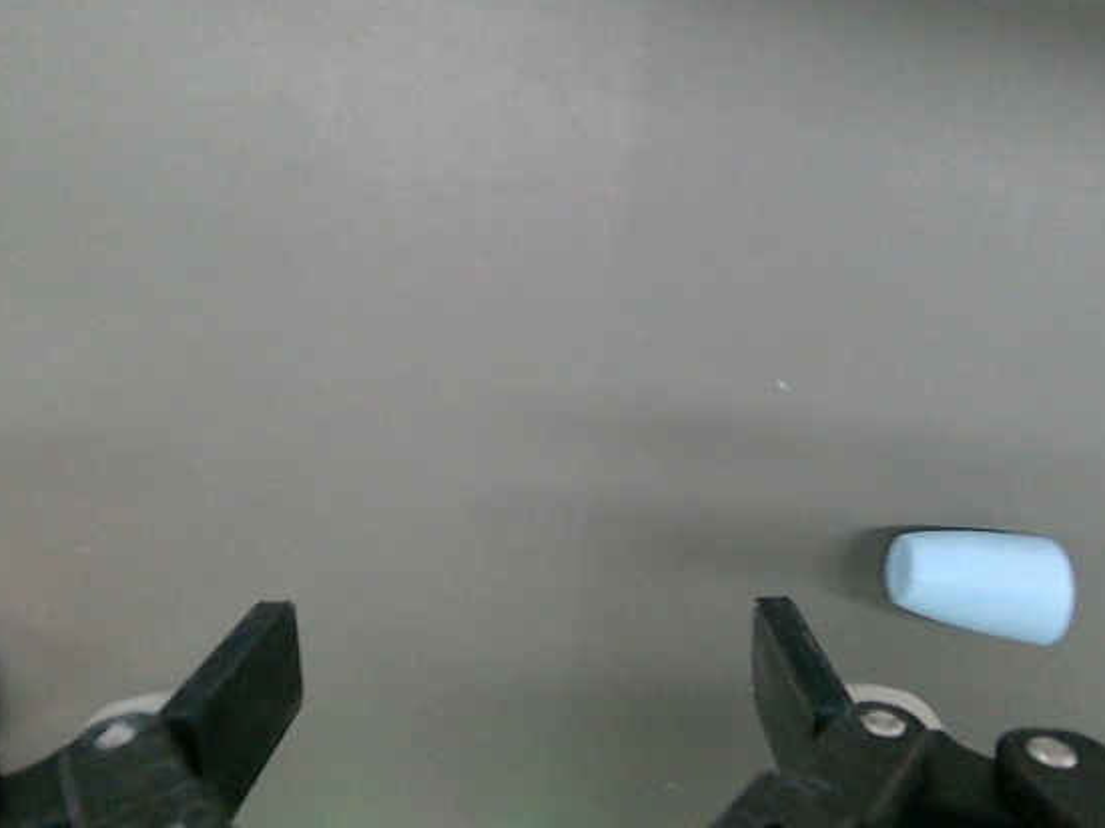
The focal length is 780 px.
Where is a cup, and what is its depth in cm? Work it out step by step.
Location: (981, 584)
Edge pixels: (974, 630), (984, 532)
Apparent span = sqrt((984 - 974)**2 + (630 - 532)**2) = 99 px
Real span ~ 7.1 cm
Depth = focal length * real span / apparent span = 780 * 7.1 / 99 = 55.9 cm
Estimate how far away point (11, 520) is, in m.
0.598
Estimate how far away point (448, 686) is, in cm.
62.6
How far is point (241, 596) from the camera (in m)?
0.611
